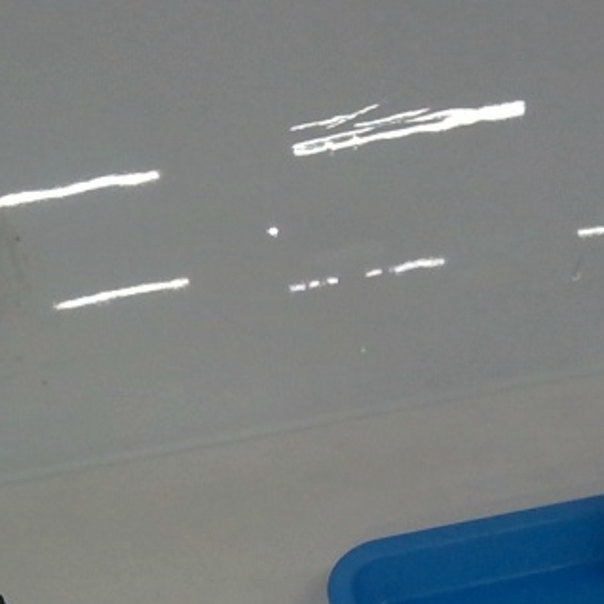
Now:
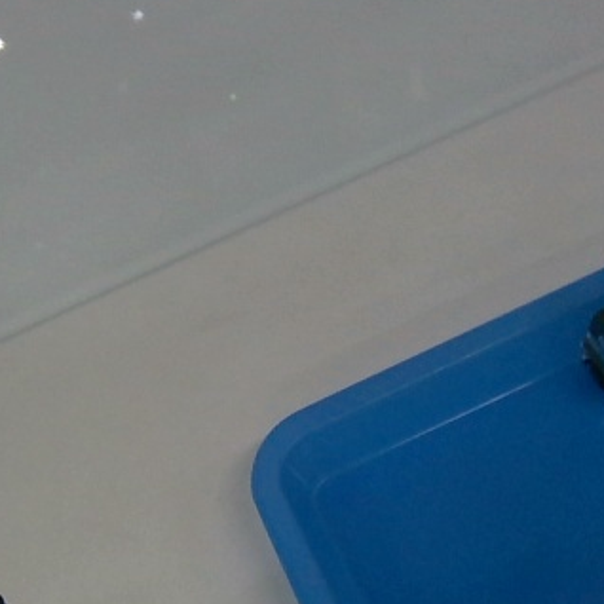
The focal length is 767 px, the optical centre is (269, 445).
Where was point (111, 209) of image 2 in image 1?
[261, 379]
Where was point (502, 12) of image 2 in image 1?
[590, 305]
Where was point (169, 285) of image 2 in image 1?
[291, 445]
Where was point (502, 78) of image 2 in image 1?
[584, 352]
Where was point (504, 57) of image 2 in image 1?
[588, 338]
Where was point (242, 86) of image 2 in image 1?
[382, 314]
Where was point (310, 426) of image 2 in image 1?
[384, 552]
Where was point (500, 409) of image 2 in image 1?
[541, 579]
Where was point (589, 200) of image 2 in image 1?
out of view
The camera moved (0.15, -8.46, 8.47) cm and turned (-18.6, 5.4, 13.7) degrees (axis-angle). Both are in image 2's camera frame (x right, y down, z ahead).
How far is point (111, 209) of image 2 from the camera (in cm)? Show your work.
Same point in image 1: (261, 379)
Lens distortion: small
Without the rotation = (261, 379) rotated by (18.6, -5.4, -13.7) degrees = (136, 126)
Parallax in y = 126 - 209 = -83 px
Pixels from centre = 126 - 445 = -319 px
Depth = (focal length × move down - pixels from centre × move ahead) / parallax = (767 × (-8.46) - (-319) × 8.47) / (-83) = (-6488.82 - (-2701.93)) / (-83) = -3786.89 / (-83) = 45.6 cm
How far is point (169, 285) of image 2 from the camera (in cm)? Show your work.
Same point in image 1: (291, 445)
Lens distortion: small
Without the rotation = (291, 445) rotated by (18.6, -5.4, -13.7) degrees = (186, 192)
Parallax in y = 192 - 285 = -93 px
Pixels from centre = 192 - 445 = -253 px
Depth = (focal length × move down - pixels from centre × move ahead) / parallax = (767 × (-8.46) - (-253) × 8.47) / (-93) = (-6488.82 - (-2142.91)) / (-93) = -4345.91 / (-93) = 46.7 cm
